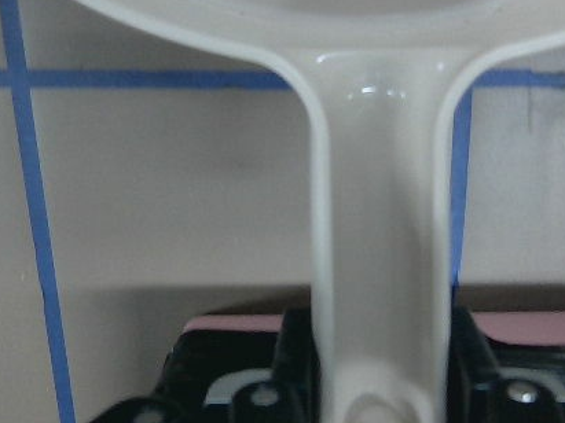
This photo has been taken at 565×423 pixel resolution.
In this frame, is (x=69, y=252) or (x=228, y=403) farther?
(x=69, y=252)

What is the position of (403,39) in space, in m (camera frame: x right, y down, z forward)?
(0.030, -0.043, 0.156)

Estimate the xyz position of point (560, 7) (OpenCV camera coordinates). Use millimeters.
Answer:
(71, -52, 157)

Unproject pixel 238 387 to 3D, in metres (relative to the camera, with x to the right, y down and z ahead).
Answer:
(-0.008, 0.031, 0.112)

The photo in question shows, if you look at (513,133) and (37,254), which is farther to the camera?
(37,254)

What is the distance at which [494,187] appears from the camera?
1.164 ft

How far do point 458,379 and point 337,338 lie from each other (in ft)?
0.097

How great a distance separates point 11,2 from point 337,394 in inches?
11.46

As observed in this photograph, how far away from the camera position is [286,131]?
352 millimetres

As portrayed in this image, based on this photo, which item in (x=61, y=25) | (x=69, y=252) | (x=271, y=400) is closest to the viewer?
(x=271, y=400)

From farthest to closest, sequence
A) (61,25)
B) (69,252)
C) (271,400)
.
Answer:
1. (69,252)
2. (61,25)
3. (271,400)

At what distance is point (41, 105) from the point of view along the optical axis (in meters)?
0.352

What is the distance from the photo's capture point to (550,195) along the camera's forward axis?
35.6 cm

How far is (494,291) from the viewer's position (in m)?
0.372

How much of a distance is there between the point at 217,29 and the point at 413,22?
0.056 metres

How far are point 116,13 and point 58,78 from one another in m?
0.222

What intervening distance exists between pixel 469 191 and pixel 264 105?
12.5 cm

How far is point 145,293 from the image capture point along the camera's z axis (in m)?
0.374

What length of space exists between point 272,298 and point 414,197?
243 mm

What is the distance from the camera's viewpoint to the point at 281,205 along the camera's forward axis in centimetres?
36.1

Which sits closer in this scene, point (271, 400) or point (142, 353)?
point (271, 400)

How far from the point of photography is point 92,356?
0.386m

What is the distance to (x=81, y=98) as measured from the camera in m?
0.350
